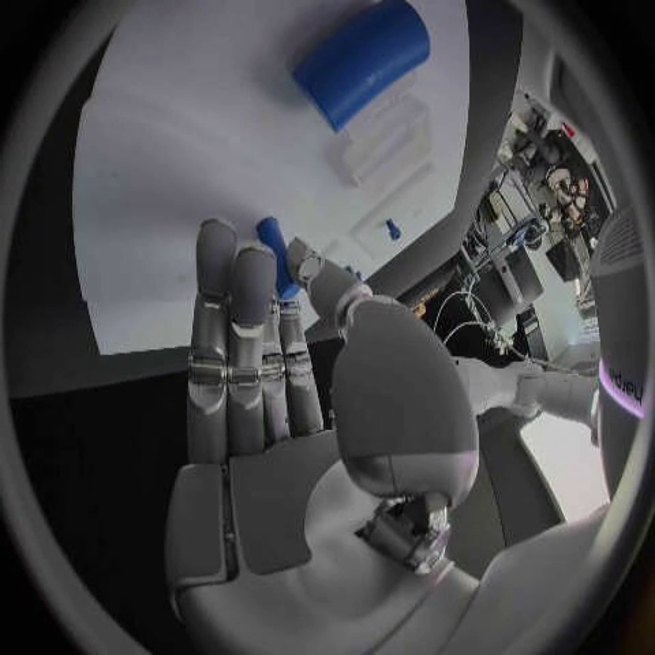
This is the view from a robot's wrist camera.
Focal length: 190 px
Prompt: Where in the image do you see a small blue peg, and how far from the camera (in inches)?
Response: (280, 250), 4 in

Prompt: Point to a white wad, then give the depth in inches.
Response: white wad not visible

